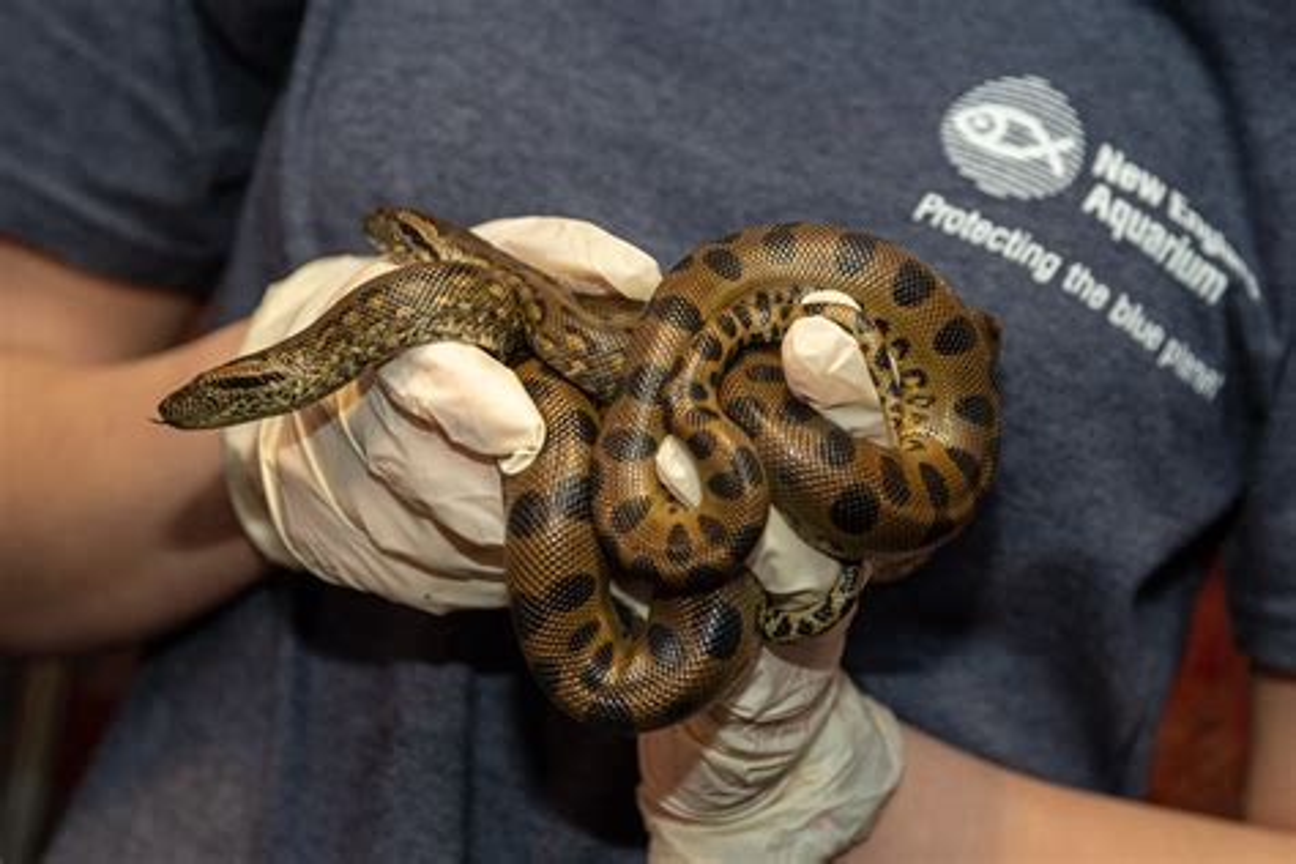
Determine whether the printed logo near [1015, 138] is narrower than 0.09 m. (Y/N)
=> Y
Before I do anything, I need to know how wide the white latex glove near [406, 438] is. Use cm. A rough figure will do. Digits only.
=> 10
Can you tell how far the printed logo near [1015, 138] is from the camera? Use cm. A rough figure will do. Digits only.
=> 61
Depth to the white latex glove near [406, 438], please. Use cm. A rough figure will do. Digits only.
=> 55
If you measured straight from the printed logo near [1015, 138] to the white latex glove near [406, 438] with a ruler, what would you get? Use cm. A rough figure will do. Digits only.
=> 20
